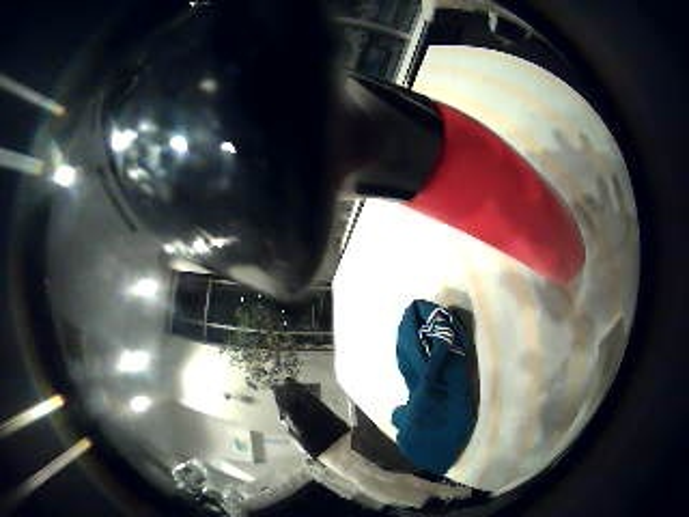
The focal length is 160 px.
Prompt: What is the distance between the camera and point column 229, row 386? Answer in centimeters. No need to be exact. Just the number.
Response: 216

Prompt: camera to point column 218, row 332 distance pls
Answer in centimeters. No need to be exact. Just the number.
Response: 280

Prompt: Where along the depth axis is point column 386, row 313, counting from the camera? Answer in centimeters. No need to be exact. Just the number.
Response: 49

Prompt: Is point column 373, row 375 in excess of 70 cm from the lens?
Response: No

